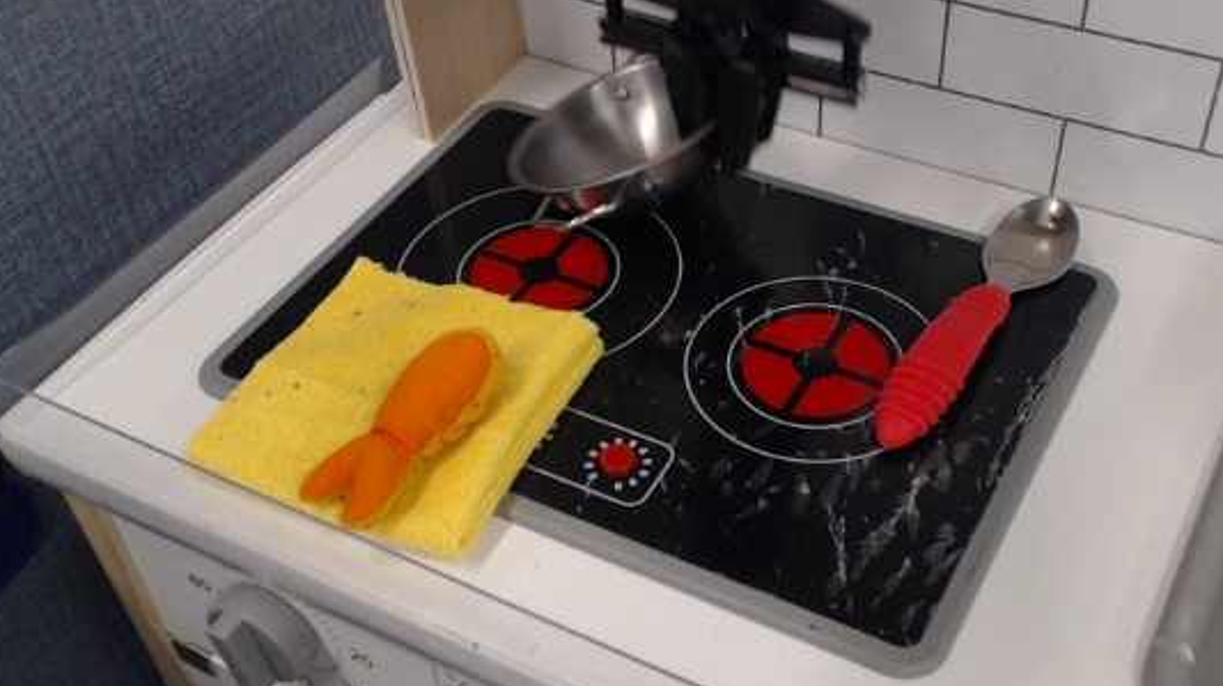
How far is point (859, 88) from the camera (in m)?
0.480
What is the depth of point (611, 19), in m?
0.505
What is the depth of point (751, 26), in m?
0.469
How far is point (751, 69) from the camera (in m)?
0.478
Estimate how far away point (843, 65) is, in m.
0.472
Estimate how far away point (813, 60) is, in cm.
48.5
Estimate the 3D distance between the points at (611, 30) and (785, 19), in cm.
7.2
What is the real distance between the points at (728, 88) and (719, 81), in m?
0.027
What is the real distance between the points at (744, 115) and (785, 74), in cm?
2.1
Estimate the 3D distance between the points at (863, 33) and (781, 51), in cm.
3.5
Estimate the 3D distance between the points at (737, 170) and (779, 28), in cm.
6.3
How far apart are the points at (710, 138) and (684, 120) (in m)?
0.017
